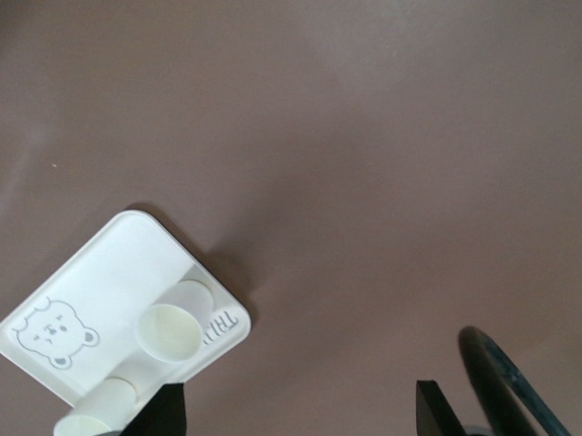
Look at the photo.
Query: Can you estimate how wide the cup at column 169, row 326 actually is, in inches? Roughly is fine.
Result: 3 inches.
